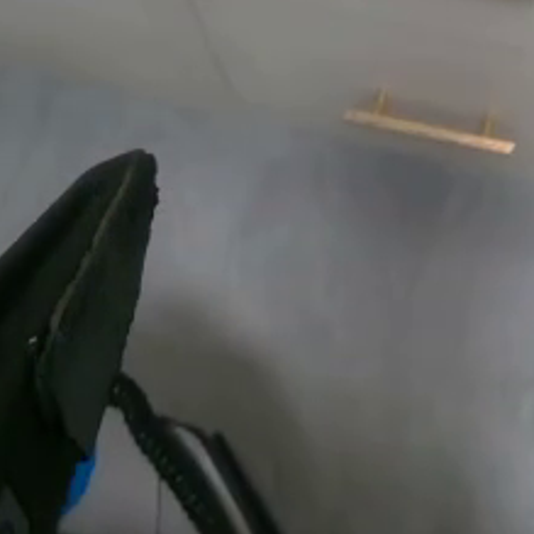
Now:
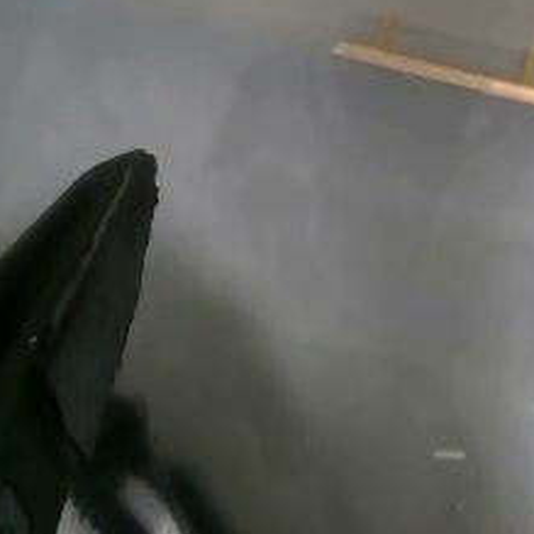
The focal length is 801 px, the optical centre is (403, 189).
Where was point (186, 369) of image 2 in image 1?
[208, 409]
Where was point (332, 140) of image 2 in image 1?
[337, 215]
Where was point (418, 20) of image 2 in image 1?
[406, 91]
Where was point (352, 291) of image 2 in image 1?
[352, 338]
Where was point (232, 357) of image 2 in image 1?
[249, 397]
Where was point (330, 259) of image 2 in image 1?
[334, 312]
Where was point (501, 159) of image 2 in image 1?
[474, 228]
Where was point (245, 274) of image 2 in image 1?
[261, 325]
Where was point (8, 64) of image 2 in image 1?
[71, 160]
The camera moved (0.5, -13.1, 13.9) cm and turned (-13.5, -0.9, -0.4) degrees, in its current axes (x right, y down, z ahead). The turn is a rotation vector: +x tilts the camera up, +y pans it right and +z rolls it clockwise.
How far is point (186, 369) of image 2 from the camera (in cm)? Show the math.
Match in image 1: (208, 409)
Lens distortion: small
With the camera's turn undone = (208, 409) rotated by (13.5, 0.9, 0.4) degrees = (227, 213)
Shift in y = 213 - 369 = -156 px
Pixels from centre = 213 - 189 = 24 px
Depth = (focal length * move down - pixels from centre * move ahead) / shift = (801 * (-13.1) - 24 * 13.9) / (-156) = (-10493.1 - 333.6) / (-156) = -10826.7 / (-156) = 69.4 cm
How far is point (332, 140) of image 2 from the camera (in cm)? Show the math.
Match in image 1: (337, 215)
Lens distortion: small
With the camera's turn undone = (337, 215) rotated by (13.5, 0.9, 0.4) degrees = (349, 24)
Shift in y = 24 - 140 = -116 px
Pixels from centre = 24 - 189 = -165 px
Depth = (focal length * move down - pixels from centre * move ahead) / shift = (801 * (-13.1) - (-165) * 13.9) / (-116) = (-10493.1 - (-2293.5)) / (-116) = -8199.6 / (-116) = 70.7 cm
